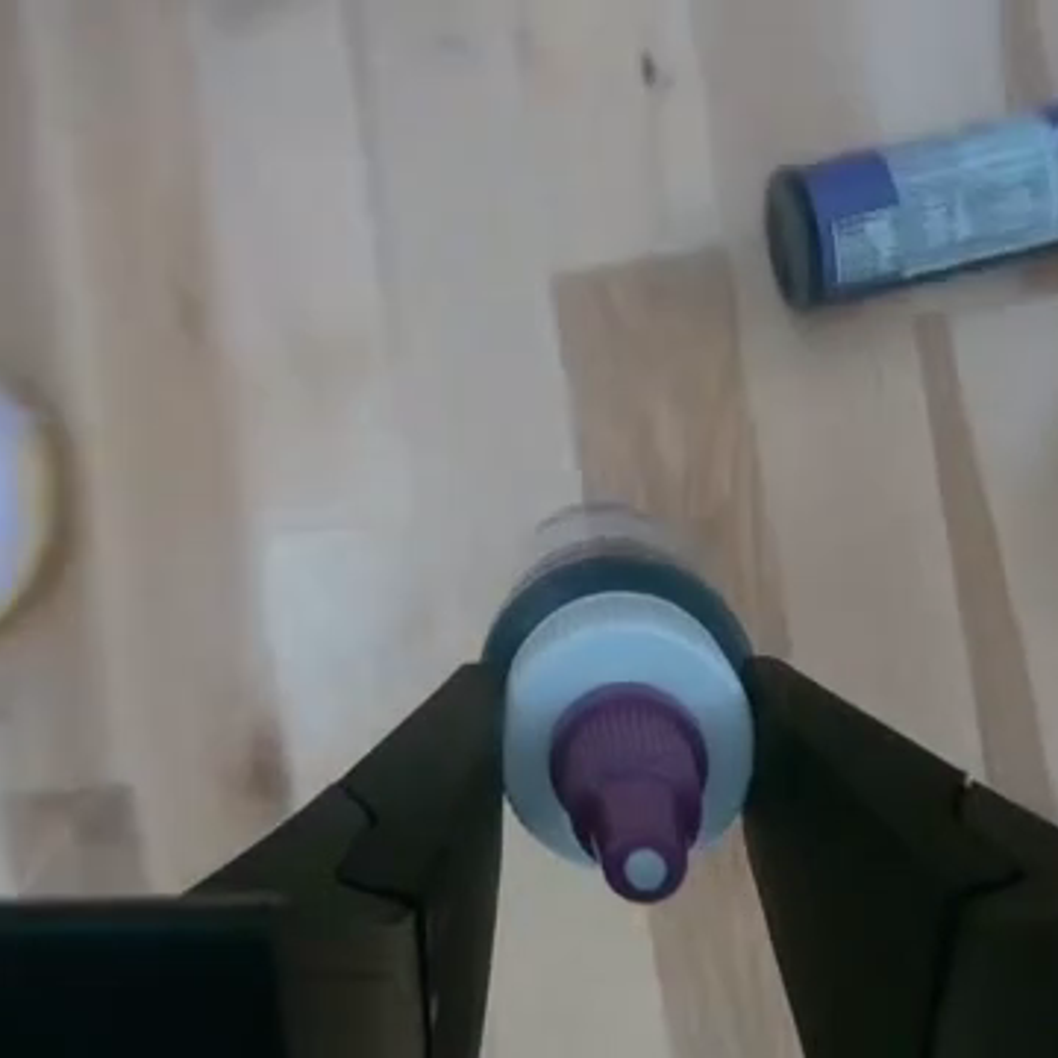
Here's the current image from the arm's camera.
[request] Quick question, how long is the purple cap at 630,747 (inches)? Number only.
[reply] 0.8
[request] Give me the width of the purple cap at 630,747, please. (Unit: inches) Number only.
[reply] 0.5
